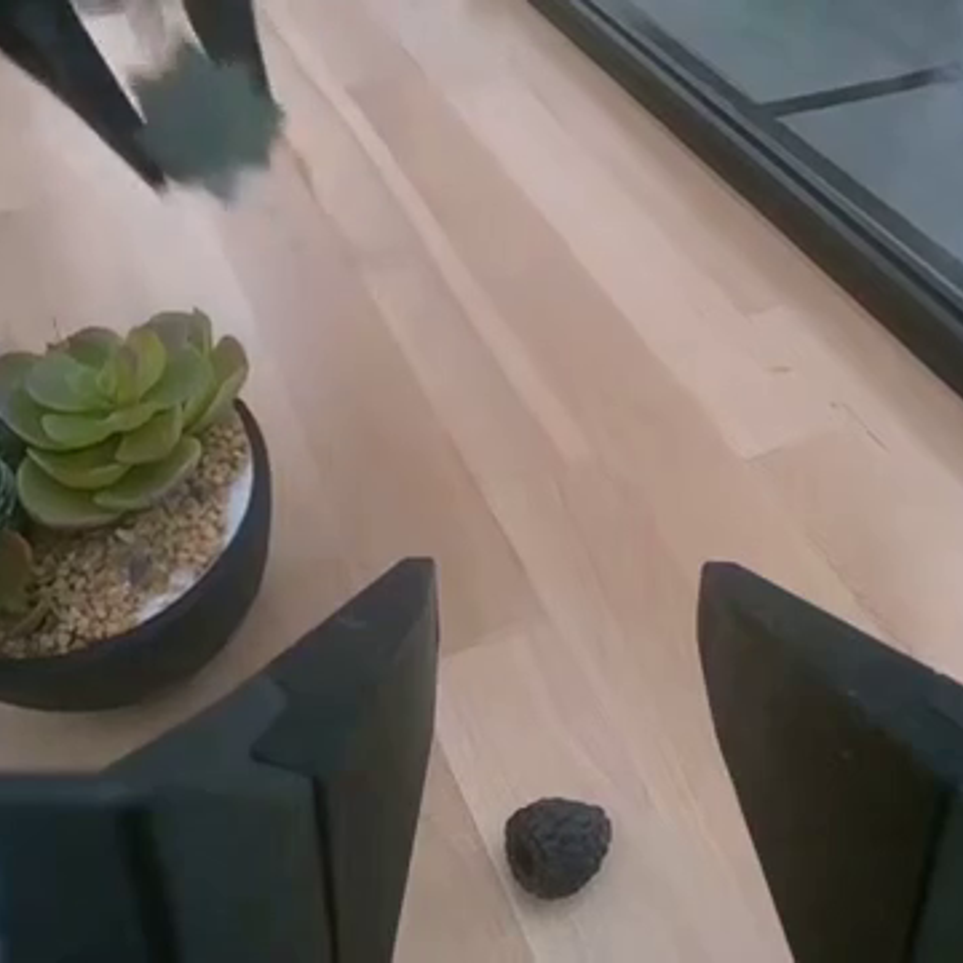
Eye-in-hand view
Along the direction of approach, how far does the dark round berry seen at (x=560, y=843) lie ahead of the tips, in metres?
Ignoring sideways offset, the dark round berry seen at (x=560, y=843) is ahead of the fingertips along the gripper's axis by 0.071 m.
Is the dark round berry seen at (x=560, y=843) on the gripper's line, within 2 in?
no
